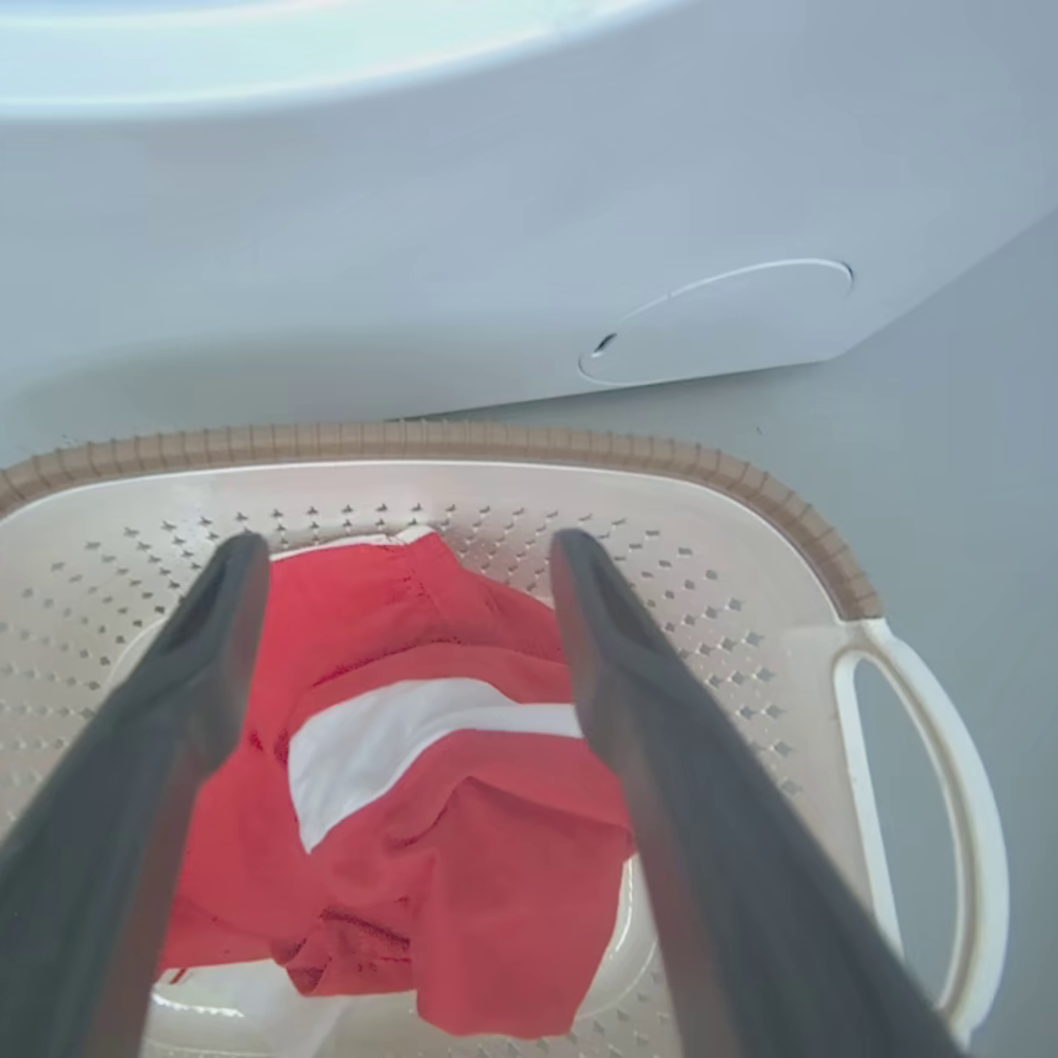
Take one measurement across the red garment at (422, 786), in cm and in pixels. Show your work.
Actual size ≈ 14.8 cm
Edge pixels: (376, 992), (471, 574)
Size in the image = sqrt((471 - 376)^2 + (992 - 574)^2) = 429 px
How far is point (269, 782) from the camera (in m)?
0.253
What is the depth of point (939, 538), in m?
0.401
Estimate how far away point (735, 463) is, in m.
0.229
